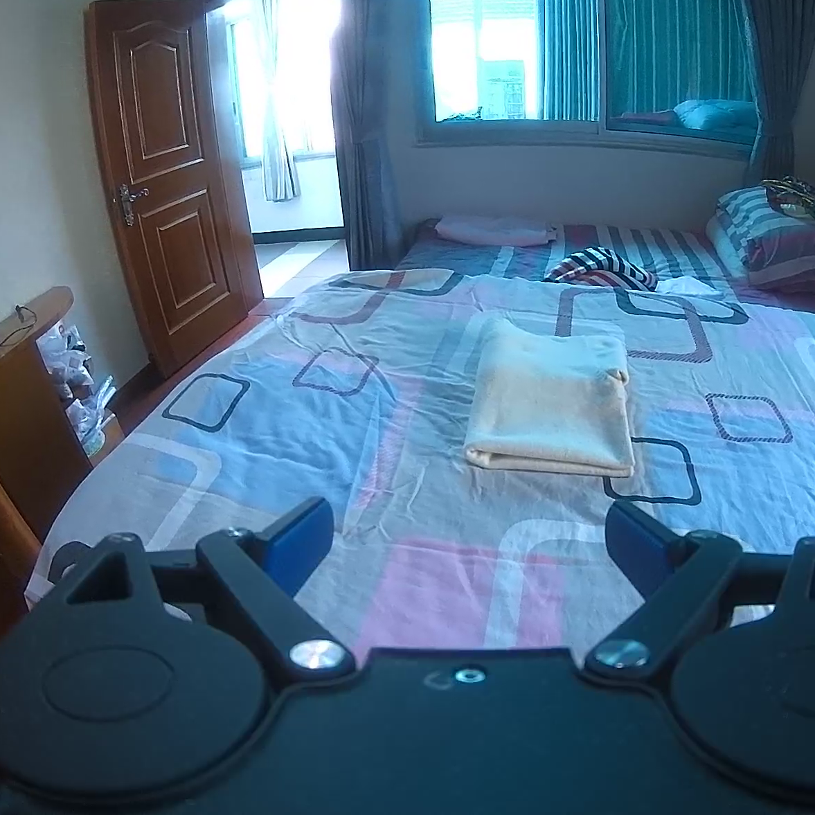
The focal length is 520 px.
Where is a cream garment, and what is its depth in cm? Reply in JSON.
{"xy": [552, 399], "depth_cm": 60.8}
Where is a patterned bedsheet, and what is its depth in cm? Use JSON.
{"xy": [795, 399], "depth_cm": 64.3}
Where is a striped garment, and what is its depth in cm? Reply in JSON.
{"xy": [605, 267], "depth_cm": 139.2}
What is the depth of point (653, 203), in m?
2.239
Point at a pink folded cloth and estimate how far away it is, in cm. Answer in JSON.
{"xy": [491, 230], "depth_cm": 214.6}
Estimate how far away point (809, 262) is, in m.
1.538
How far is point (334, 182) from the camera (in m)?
3.713
